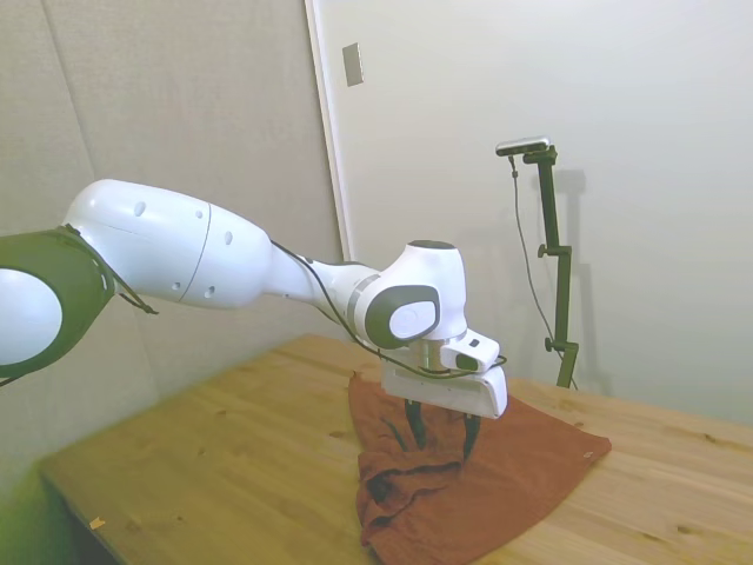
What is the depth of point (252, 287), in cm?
48.8
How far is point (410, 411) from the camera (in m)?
0.752
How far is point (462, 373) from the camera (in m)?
0.656
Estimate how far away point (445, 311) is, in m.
0.636
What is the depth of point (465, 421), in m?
0.699
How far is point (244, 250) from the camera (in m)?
0.467
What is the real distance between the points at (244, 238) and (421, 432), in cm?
45.8
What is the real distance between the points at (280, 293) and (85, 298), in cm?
27.9
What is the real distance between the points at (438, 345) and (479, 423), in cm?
15.0
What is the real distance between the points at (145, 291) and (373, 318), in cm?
25.7
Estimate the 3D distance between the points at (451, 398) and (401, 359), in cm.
9.4
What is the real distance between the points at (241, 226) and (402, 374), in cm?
37.2
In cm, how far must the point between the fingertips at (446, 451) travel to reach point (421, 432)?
4.8
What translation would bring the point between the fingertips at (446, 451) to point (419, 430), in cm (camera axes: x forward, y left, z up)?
0.2, 4.3, 3.3
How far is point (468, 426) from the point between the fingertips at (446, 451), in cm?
8.1
